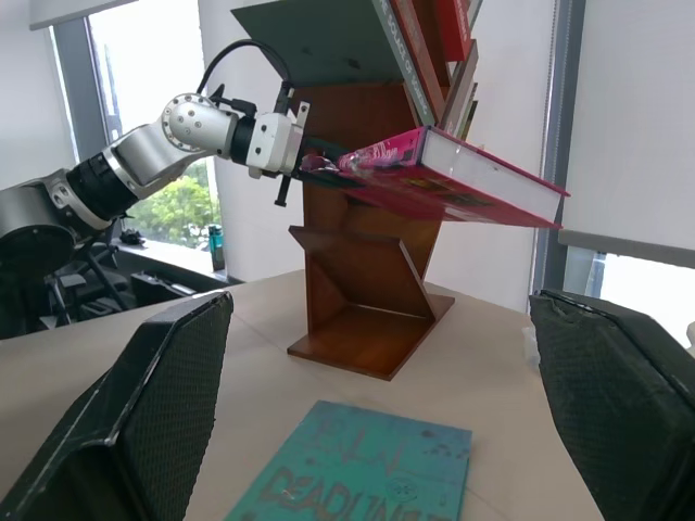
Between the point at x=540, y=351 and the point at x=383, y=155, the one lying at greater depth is the point at x=383, y=155.
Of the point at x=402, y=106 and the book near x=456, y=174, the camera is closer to the book near x=456, y=174.
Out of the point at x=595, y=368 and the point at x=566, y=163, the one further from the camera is the point at x=566, y=163.
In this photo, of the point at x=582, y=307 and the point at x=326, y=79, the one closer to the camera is the point at x=582, y=307.
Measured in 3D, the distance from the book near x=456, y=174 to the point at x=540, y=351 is 18.8 cm.
